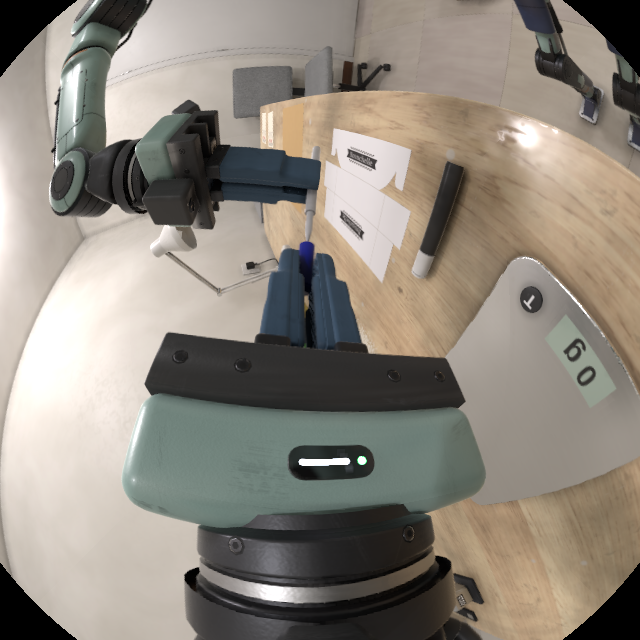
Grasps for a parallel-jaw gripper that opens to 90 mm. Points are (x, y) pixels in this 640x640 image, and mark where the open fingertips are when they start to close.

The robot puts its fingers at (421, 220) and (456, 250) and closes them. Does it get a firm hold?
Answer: Yes

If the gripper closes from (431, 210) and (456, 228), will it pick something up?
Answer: Yes

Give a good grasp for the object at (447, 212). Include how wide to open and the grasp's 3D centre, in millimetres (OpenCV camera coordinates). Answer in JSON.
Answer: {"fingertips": [[425, 215], [457, 239]], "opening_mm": 46, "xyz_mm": [114, -88, 197]}

